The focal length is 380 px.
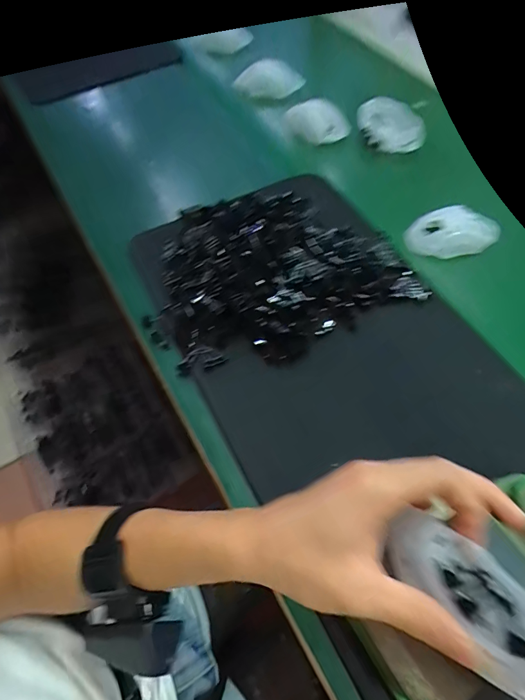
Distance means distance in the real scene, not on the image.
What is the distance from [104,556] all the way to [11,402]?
0.998 metres

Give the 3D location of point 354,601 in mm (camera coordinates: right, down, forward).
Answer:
(47, 128, 193)

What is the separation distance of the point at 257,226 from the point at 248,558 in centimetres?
37.0

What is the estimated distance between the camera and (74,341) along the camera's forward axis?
44.09 inches

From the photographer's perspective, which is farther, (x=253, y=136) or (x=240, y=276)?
(x=253, y=136)

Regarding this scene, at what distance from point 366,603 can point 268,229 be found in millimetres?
389

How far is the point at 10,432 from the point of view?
3.384ft

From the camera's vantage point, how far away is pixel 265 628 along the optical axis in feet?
1.623

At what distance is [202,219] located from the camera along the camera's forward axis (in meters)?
0.484

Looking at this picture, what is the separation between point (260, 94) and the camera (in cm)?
80.8

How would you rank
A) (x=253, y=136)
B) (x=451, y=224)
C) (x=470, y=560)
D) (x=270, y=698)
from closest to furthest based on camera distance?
(x=470, y=560) → (x=270, y=698) → (x=451, y=224) → (x=253, y=136)

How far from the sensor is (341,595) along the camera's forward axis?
19.4cm

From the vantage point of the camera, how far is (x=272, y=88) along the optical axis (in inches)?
32.07

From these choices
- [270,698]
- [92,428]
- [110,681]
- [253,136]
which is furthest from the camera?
[92,428]

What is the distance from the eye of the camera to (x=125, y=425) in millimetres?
1063

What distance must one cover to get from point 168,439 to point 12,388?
465 mm

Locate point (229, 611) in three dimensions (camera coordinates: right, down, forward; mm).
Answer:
(-40, 313, 453)

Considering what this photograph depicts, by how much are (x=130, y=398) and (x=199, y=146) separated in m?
0.696

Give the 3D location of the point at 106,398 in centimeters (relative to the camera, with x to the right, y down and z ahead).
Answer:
(-45.1, 14.0, 109.2)

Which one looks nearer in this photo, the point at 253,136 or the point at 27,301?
the point at 253,136

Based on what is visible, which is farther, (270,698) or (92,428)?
(92,428)

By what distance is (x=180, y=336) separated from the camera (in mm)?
413

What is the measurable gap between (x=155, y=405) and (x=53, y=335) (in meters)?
0.366
